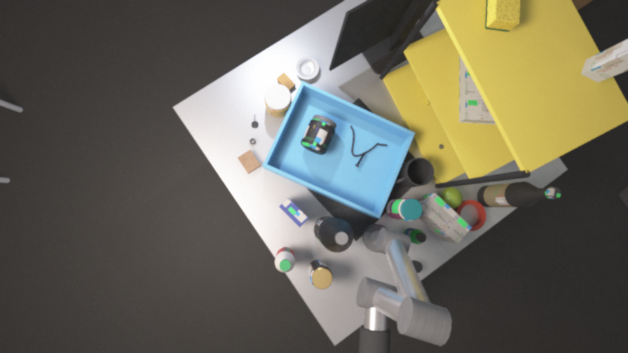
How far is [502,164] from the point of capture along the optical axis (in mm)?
955

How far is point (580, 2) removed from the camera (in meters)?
2.024

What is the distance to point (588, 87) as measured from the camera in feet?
2.497

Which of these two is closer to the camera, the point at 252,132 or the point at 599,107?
the point at 599,107

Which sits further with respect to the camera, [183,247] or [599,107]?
[183,247]

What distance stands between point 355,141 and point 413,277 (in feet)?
1.783

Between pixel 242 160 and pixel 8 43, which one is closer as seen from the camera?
pixel 242 160

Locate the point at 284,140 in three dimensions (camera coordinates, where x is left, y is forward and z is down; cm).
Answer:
(9.7, 113.9, -12.0)

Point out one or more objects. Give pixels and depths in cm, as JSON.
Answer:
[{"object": "bottle", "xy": [514, 195], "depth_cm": 98.6}, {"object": "jar", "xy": [404, 209], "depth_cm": 100.2}, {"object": "bowl", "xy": [307, 67], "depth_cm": 116.7}]

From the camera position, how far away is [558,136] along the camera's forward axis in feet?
2.445

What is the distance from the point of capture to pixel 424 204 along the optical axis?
1.069 metres

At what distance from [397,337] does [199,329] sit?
1.060 m

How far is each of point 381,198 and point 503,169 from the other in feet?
1.518

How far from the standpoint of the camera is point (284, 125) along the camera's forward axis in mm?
1077

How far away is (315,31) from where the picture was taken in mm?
1184

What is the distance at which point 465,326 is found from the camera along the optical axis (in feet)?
6.231

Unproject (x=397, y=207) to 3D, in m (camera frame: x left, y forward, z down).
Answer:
(-0.252, 1.035, 0.095)

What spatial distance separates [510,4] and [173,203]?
5.561ft
